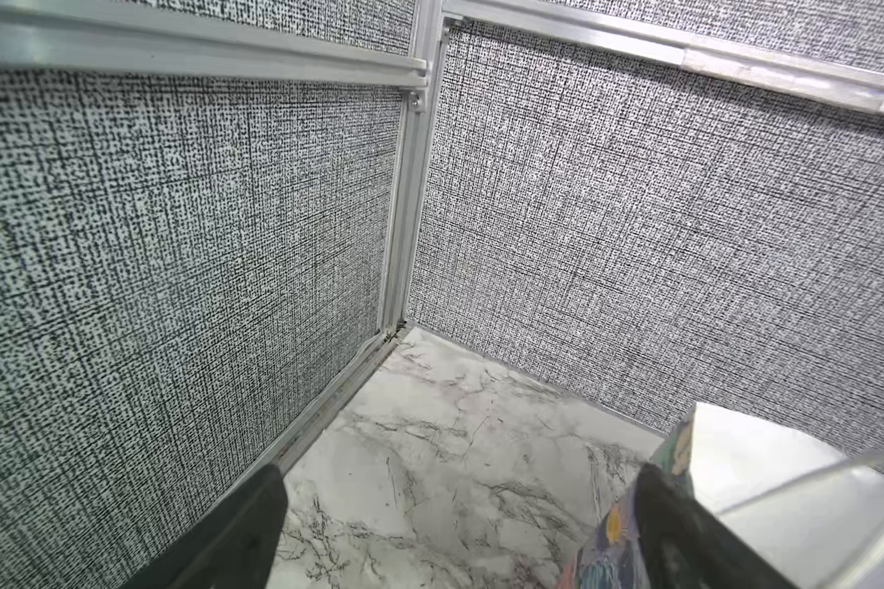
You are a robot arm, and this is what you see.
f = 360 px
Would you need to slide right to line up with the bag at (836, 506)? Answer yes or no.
yes
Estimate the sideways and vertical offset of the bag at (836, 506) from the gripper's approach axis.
0.224 meters to the right; 0.116 meters down
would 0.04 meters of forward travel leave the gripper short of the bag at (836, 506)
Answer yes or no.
yes
